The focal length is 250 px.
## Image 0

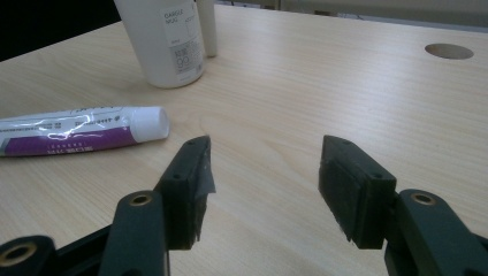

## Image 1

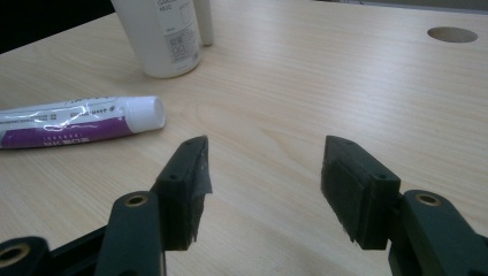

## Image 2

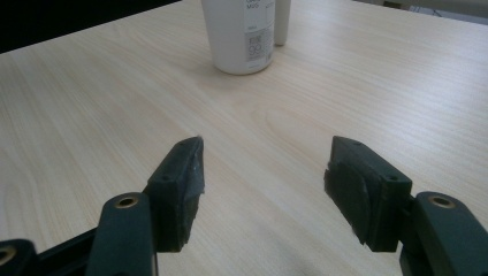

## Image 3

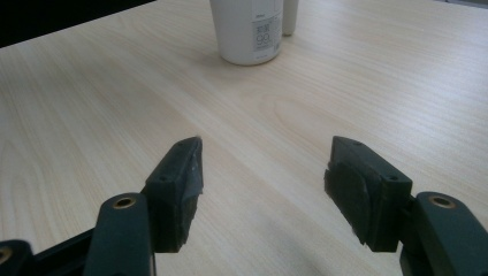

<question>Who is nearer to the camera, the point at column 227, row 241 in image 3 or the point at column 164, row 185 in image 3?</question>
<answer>point at column 164, row 185 in image 3</answer>
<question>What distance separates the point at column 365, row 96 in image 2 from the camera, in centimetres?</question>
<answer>23.3</answer>
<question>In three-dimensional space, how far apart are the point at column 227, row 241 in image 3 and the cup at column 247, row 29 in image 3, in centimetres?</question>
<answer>18.3</answer>
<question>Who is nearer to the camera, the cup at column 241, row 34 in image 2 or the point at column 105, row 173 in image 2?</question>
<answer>point at column 105, row 173 in image 2</answer>
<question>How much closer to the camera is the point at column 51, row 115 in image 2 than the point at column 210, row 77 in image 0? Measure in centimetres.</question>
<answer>5.3</answer>
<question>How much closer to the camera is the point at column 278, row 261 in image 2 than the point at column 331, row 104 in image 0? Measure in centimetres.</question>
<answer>10.0</answer>
